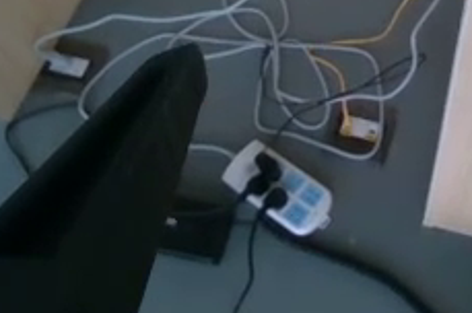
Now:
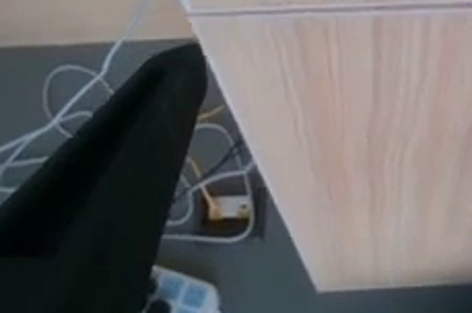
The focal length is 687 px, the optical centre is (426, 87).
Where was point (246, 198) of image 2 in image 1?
[376, 124]
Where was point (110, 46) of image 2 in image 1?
out of view
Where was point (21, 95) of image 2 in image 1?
out of view
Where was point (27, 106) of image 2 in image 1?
out of view
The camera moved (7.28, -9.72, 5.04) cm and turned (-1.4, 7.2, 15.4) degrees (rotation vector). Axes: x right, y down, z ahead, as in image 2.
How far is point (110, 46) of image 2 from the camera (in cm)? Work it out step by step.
In image 1: out of view, so can't triangulate
Estimated depth ≈ 110.1 cm
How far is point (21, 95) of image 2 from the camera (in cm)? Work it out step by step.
In image 1: out of view, so can't triangulate
Estimated depth ≈ 105.8 cm
